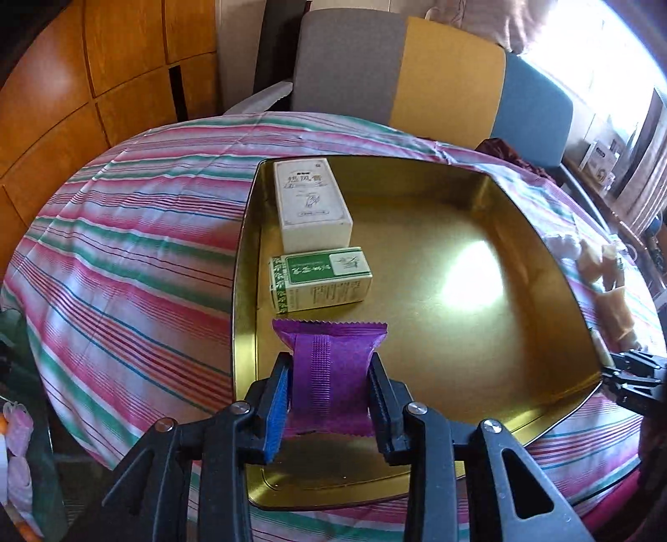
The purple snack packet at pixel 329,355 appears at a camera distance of 106 mm.
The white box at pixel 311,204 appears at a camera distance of 188 mm.
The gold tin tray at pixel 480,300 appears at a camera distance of 211 mm.
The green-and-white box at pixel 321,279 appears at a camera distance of 175 mm.
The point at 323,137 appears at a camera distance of 369 mm.
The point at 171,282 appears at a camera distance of 207 mm.
